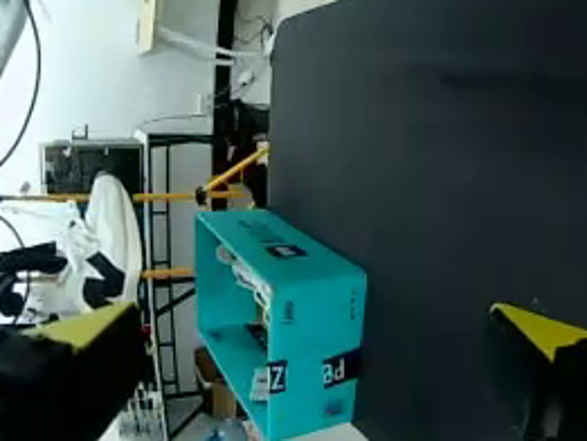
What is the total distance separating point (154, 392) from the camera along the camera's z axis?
3399 mm

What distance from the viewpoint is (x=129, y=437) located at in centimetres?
329.1

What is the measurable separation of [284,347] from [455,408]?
25.1 cm

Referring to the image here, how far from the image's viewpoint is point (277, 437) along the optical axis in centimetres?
70.4

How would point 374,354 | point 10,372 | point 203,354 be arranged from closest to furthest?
point 10,372
point 374,354
point 203,354

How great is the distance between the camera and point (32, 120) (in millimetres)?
2869

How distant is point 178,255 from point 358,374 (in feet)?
9.673

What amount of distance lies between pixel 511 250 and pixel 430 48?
0.261m

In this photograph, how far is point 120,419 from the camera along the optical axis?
10.872ft

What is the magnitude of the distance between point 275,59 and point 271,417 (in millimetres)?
682

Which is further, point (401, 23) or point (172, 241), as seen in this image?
point (172, 241)

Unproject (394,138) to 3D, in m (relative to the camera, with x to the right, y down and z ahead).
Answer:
(0.135, -0.108, 0.612)

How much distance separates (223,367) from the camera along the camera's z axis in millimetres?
905

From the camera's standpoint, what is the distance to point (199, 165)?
3493 millimetres

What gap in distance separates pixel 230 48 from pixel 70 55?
121.5cm

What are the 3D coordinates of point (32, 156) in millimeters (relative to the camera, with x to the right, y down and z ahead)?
(-1824, -381, 2929)

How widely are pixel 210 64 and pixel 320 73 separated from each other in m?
2.800

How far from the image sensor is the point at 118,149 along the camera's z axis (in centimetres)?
283.0

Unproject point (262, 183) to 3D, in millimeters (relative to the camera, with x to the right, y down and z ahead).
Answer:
(-192, -226, 2886)

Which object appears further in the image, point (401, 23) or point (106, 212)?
point (106, 212)

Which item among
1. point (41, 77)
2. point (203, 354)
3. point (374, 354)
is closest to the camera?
point (374, 354)

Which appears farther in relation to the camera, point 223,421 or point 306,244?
point 223,421

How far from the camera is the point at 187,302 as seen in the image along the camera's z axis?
3737mm
